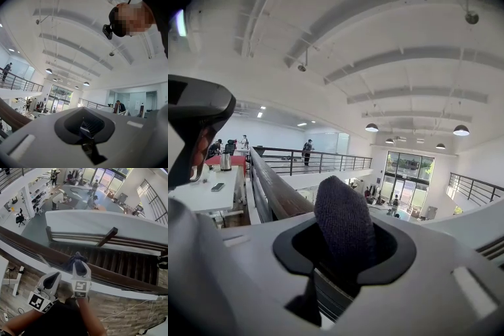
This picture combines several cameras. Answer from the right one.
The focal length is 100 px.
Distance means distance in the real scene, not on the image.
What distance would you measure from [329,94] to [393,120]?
11.255 ft

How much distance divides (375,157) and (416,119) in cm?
390.7

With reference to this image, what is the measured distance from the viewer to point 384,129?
18.294ft

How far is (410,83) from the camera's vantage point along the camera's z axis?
184.1 cm

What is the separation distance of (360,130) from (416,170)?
4.525 metres

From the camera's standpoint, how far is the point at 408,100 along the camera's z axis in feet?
8.465

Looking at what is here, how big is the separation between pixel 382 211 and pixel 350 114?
6145 millimetres

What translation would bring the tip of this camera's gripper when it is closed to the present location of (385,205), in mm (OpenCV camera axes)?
(3602, 2731, 6434)

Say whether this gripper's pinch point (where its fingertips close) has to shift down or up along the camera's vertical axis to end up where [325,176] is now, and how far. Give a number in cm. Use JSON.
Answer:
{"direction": "down", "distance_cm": 28.2}

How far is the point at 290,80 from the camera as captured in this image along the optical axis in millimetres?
2247

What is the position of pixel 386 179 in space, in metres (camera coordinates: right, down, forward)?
(3.672, 0.869, 6.707)

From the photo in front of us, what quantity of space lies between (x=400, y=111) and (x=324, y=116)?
10.827ft

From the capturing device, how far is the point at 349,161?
5.494 meters

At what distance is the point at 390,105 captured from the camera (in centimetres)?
333.2

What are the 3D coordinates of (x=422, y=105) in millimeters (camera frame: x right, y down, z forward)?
(3148, -2333, 2478)

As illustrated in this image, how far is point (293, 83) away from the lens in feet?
7.623

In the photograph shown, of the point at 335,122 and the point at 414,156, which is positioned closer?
the point at 335,122

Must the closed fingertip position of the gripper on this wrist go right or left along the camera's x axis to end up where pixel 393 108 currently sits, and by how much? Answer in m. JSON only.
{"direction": "right", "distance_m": 2.429}

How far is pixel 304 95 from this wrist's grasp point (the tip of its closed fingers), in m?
3.666

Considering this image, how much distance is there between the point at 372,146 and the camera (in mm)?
7037

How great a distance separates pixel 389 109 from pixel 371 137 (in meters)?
2.804

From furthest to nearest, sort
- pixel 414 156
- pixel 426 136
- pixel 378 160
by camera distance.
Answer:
1. pixel 378 160
2. pixel 414 156
3. pixel 426 136

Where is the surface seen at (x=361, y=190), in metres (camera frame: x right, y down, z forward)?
(2.077, 1.851, 7.745)

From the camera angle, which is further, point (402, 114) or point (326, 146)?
point (326, 146)

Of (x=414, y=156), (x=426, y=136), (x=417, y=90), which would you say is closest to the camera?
(x=417, y=90)

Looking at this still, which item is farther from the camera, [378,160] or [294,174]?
[378,160]

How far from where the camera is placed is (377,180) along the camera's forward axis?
275.01 inches
